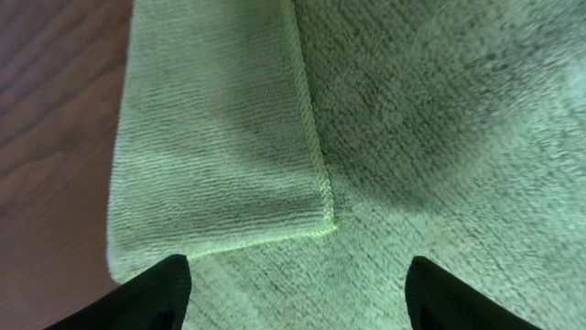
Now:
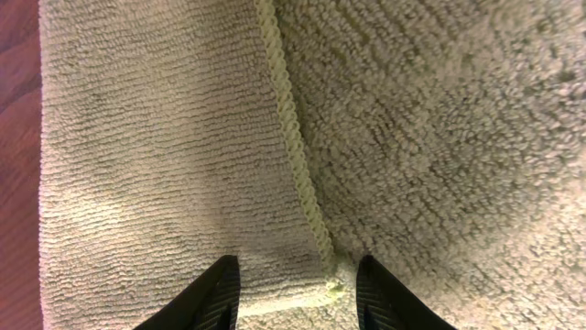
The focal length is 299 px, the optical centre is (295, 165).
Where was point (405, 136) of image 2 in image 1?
[385, 98]
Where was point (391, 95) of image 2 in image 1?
[375, 70]
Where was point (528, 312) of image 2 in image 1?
[473, 229]
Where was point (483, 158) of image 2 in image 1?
[438, 113]
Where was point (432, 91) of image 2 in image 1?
[403, 67]
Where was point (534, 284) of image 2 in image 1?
[477, 208]
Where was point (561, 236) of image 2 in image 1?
[494, 170]
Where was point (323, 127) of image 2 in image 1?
[328, 94]
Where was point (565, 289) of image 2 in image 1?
[499, 211]
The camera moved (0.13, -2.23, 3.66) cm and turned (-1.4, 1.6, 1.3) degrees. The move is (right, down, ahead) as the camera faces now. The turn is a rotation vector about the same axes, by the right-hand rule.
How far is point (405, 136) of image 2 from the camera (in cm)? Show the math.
Match in image 1: (385, 98)
Lens distortion: small
Without the rotation = (385, 98) rotated by (1.4, -1.6, -1.3) degrees = (375, 89)
Parallax in y = 89 - 136 = -47 px
Pixels from centre = 89 - 165 = -76 px
Depth = (focal length * move down - pixels from centre * move ahead) / parallax = (299 * (-2.23) - (-76) * 3.66) / (-47) = (-666.77 - (-278.16)) / (-47) = -388.61 / (-47) = 8.3 cm
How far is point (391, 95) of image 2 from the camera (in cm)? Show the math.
Match in image 1: (375, 70)
Lens distortion: small
Without the rotation = (375, 70) rotated by (1.4, -1.6, -1.3) degrees = (364, 61)
Parallax in y = 61 - 95 = -34 px
Pixels from centre = 61 - 165 = -104 px
Depth = (focal length * move down - pixels from centre * move ahead) / parallax = (299 * (-2.23) - (-104) * 3.66) / (-34) = (-666.77 - (-380.64)) / (-34) = -286.13 / (-34) = 8.4 cm
